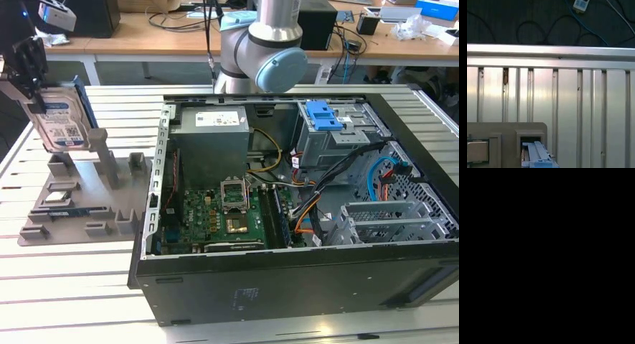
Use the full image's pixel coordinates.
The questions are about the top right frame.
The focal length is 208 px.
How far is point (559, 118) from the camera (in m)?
0.334
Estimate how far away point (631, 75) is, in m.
0.340
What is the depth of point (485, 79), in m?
0.332
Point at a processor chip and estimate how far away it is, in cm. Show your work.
Position in the image: (478, 151)
Endpoints: (477, 139), (477, 162)
Size in the image = 162 - 139 = 23 px
Physical size ≈ 3.4 cm
Distance from the camera = focal length · physical size / size in the image = 208 · 3.4 / 23 = 30.7 cm
